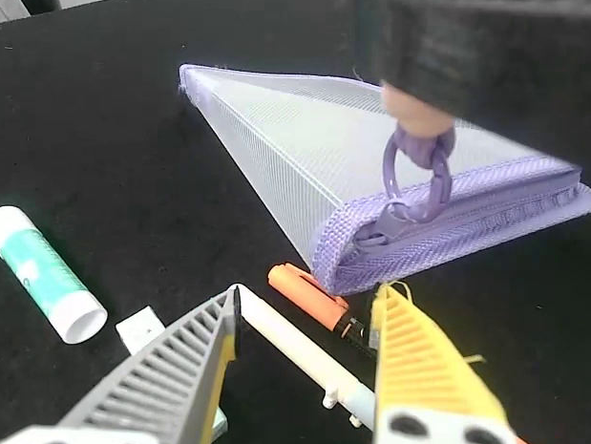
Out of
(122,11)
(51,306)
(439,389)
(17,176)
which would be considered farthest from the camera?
(122,11)

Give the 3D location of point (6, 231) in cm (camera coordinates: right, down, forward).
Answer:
(-13.8, 0.5, 20.5)

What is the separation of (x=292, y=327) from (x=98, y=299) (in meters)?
0.096

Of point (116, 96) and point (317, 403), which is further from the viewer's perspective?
point (116, 96)

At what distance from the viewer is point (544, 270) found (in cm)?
23.5

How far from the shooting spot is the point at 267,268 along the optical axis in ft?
0.743

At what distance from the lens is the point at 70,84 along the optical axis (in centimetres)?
32.0

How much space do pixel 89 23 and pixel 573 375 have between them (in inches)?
16.83

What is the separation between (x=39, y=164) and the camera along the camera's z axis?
266mm

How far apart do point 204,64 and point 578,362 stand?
0.311 m

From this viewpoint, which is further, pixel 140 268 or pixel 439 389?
pixel 140 268

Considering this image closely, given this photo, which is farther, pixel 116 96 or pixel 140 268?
pixel 116 96

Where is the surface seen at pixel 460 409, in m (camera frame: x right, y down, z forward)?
(0.030, 0.034, 0.081)

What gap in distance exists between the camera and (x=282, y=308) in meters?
0.213

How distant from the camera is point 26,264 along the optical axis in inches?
7.68

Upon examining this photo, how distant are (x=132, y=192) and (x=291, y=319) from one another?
12.4 cm

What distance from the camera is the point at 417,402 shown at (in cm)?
8.3

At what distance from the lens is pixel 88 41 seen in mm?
357

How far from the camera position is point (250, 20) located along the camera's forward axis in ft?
1.282

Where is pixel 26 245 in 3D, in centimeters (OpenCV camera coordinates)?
(-12.6, 1.1, 20.1)

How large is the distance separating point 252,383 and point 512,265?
14.9 cm

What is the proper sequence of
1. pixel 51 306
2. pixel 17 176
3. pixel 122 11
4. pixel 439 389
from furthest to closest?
pixel 122 11
pixel 17 176
pixel 51 306
pixel 439 389

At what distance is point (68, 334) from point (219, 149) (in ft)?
0.477
